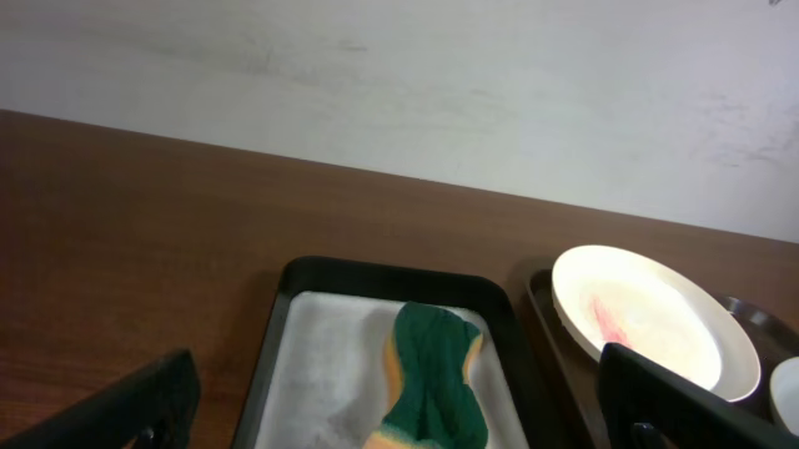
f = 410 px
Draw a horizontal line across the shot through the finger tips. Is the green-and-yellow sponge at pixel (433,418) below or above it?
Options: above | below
below
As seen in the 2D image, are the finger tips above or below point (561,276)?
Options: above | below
below
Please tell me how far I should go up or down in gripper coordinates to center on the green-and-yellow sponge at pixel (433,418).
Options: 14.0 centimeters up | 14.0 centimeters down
14.0 centimeters down
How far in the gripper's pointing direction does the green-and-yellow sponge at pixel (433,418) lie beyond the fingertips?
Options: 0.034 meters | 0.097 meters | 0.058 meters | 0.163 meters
0.097 meters
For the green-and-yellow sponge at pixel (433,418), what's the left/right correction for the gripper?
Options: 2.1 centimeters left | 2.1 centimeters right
2.1 centimeters right
